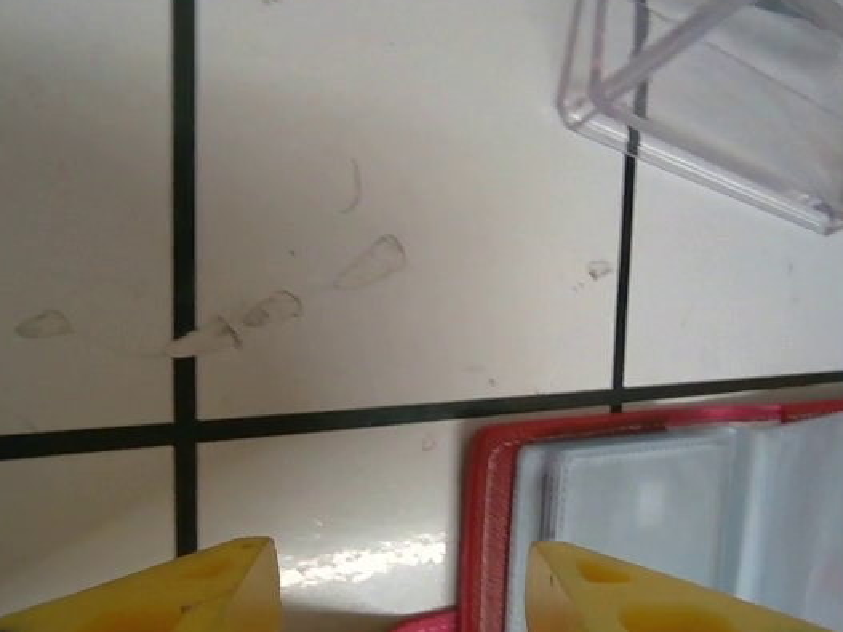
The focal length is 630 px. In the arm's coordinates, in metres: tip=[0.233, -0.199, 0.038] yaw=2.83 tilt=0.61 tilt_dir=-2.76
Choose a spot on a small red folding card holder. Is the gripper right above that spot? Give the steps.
Small red folding card holder: pixel (485, 498)
Spot straight below the gripper: (325, 506)
Offset right in the image ~ 0.034 m
Offset up in the image ~ -0.002 m
Image right, in the arm's axes = (cos(yaw), sin(yaw)) = (cos(2.83), sin(2.83)) = (-0.952, 0.307)
Image up, in the arm's axes = (-sin(yaw), cos(yaw)) = (-0.307, -0.952)
Move = offset right * image right + offset up * image up = 0.034 * (-0.952, 0.307) + (-0.002) * (-0.307, -0.952) = (-0.032, 0.012) m
Goal = tip + move = (0.233, -0.199) + (-0.032, 0.012) = (0.201, -0.187) m
Distance to move = sqrt((-0.032)**2 + 0.012**2) = 0.034 m
Lined up (within 0.02 m)? 0.034 >= 0.02, so no
